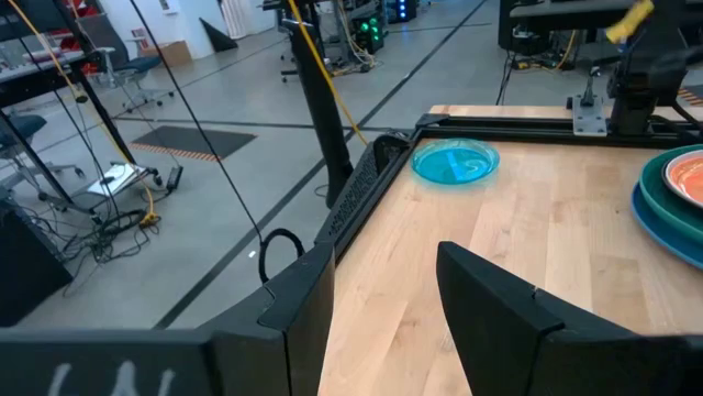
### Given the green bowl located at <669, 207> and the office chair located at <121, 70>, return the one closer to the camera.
The green bowl

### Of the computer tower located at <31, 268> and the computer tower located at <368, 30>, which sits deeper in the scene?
The computer tower located at <368, 30>

